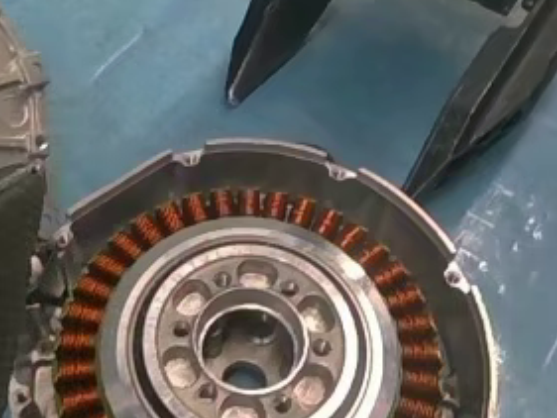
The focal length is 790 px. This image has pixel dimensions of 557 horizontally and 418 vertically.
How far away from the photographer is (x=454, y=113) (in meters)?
0.203

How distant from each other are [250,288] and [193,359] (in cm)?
1.9

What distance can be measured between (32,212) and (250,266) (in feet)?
0.230

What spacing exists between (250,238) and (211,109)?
2.65 inches

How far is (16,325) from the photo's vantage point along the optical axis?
9.8 cm

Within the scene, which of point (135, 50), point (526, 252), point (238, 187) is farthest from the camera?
point (135, 50)

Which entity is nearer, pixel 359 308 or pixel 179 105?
pixel 359 308

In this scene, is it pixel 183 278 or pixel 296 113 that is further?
pixel 296 113

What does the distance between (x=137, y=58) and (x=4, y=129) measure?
8.5cm

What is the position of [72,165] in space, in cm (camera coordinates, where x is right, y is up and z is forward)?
(-5.7, 1.2, 21.0)

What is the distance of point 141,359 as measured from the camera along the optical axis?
152 mm

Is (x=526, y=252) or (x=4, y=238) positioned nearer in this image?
(x=4, y=238)

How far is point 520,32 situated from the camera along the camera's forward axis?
0.670 ft

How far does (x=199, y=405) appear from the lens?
148 millimetres

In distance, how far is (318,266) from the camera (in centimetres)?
16.5

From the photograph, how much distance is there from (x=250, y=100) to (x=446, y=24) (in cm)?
7.3

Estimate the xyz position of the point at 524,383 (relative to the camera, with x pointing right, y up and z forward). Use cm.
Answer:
(5.6, -4.0, 18.8)

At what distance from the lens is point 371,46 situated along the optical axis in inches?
9.59

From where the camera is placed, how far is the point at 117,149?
21.4 cm

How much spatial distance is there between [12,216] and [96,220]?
0.075m

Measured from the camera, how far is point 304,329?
15.6 centimetres

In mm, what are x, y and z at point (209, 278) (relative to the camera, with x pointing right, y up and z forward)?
(-14, -14, 161)

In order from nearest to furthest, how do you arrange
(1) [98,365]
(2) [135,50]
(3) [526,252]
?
(1) [98,365], (3) [526,252], (2) [135,50]
